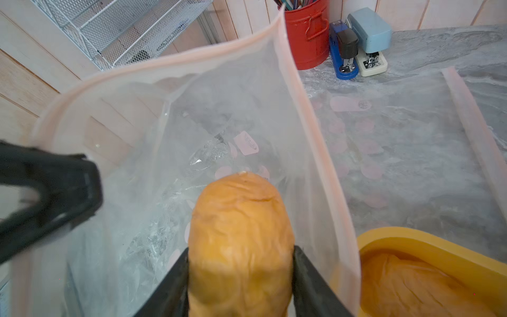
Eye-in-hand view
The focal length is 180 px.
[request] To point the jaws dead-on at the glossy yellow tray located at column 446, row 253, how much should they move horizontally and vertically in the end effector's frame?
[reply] Move the gripper 6.0 in right and 1.3 in down.
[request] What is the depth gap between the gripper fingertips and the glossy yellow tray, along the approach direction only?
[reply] Something like 1.1 in.
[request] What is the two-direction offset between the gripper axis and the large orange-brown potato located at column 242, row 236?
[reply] Shift it 0.0 in left and 1.1 in up.
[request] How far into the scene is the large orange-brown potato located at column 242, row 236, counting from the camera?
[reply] About 2.9 in from the camera.
